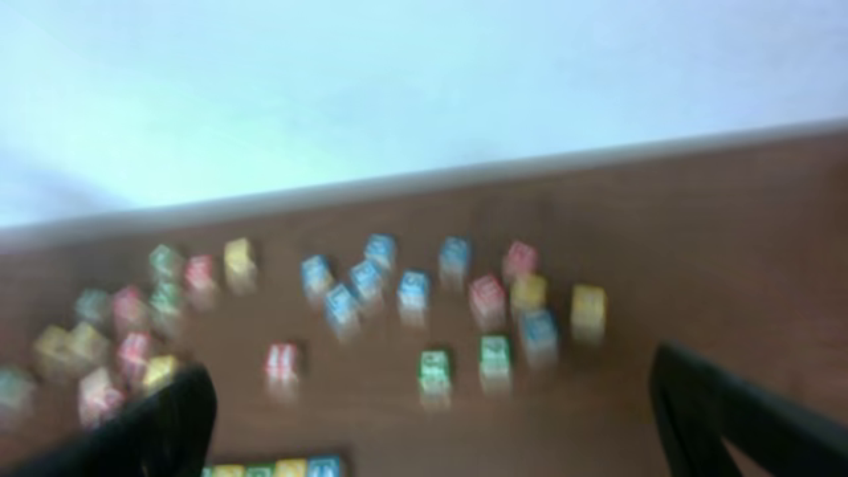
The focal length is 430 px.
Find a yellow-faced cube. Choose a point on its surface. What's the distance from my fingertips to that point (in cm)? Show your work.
Where the fingertips would meet: pixel (419, 394), depth ≈ 9.5 cm
Yellow-faced cube: pixel (531, 285), depth ≈ 47.9 cm
Forward = object depth - fingertip depth = 47.9 - 9.5 = 38.4 cm
Right of the fingertips ≈ 12.5 cm
Down from the fingertips ≈ 2.0 cm
Total distance = √(forward² + right² + down²) = √(38.4² + 12.5² + 2.0²) = 40.4 cm
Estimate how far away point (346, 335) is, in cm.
50.9
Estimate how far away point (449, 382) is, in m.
0.437
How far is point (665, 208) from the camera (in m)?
0.553
